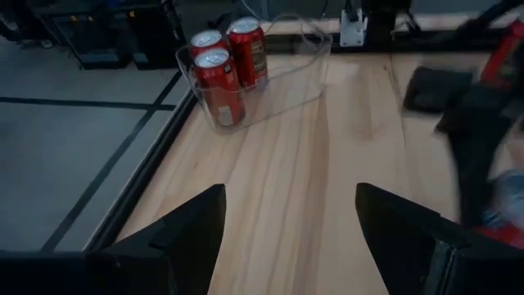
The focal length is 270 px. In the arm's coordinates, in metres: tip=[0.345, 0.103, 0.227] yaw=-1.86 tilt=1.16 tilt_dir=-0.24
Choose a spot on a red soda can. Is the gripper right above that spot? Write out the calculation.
Red soda can: pixel (208, 40)
Spot straight below the gripper: below the image
Offset right in the image ≈ -0.116 m
Offset up in the image ≈ 0.389 m
Image right, in the arm's axes = (cos(yaw), sin(yaw)) = (cos(-1.86), sin(-1.86)) = (-0.285, -0.958)
Image up, in the arm's axes = (-sin(yaw), cos(yaw)) = (0.958, -0.285)
Move = offset right × image right + offset up × image up = -0.116 × (-0.285, -0.958) + 0.389 × (0.958, -0.285) = (0.406, 0.000) m
Goal = tip + move = (0.345, 0.103) + (0.406, 0.000) = (0.751, 0.103) m
Length of the move = √(0.406² + 0.000²) = 0.406 m
Lined up (within 0.02 m)? 0.406 ≥ 0.02, so no
